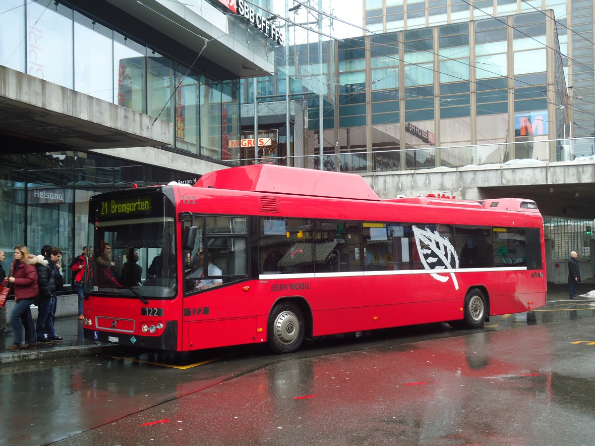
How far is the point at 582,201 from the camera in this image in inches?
1220

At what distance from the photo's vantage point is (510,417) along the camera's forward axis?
629cm

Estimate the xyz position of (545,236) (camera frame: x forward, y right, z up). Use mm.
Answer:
(34688, 14398, -791)

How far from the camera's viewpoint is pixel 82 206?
1664cm

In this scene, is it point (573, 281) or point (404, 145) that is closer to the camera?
point (573, 281)

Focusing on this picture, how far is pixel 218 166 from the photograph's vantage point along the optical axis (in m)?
22.9

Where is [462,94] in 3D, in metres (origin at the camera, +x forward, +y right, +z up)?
(40.00, 11.03, 8.61)

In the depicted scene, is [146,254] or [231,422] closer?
[231,422]

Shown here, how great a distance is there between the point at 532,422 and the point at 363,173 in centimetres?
2085

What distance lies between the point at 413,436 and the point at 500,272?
10.2 metres

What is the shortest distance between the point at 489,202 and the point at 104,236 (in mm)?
10541

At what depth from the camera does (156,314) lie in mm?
8953

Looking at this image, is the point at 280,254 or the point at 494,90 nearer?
the point at 280,254

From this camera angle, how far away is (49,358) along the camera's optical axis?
10156 millimetres

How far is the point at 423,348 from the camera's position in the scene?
36.9 feet

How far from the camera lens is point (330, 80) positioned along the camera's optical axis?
37.7 metres

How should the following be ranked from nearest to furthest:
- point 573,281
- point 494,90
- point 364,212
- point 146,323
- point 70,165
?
point 146,323
point 364,212
point 70,165
point 573,281
point 494,90

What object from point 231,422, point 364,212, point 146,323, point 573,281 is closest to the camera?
point 231,422

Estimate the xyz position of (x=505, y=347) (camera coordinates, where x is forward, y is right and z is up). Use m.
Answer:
(11.25, 3.90, -2.34)

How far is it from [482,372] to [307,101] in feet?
98.1

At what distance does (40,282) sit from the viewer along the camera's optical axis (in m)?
10.5

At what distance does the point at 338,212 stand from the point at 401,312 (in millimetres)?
2743

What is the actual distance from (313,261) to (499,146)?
16567mm
